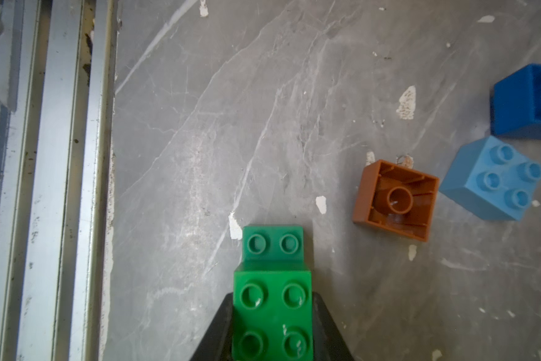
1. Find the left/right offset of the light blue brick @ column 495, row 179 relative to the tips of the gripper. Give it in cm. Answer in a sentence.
To line the gripper up with the light blue brick @ column 495, row 179, it needs to move 12.0 centimeters right.
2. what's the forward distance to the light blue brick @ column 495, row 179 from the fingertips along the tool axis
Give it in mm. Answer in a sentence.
Counting only the direction the gripper points, the light blue brick @ column 495, row 179 is ahead of the jaw tips by 39 millimeters.
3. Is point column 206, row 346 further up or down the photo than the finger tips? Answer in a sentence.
In the photo, point column 206, row 346 appears further down.
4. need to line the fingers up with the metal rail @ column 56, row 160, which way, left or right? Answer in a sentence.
The metal rail @ column 56, row 160 lies to the gripper's left.
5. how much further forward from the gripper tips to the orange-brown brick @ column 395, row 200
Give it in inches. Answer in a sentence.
Projected onto the approach axis, the distance from the fingertips to the orange-brown brick @ column 395, row 200 comes to 1.4 inches.
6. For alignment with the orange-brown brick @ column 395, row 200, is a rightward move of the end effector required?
Yes
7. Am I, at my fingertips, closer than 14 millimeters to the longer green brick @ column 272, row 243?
No
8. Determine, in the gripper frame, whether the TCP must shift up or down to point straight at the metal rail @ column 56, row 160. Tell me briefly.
You'd move up.
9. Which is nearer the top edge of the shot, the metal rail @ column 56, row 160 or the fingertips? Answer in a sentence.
The metal rail @ column 56, row 160 is nearer the top of the shot than the fingertips.
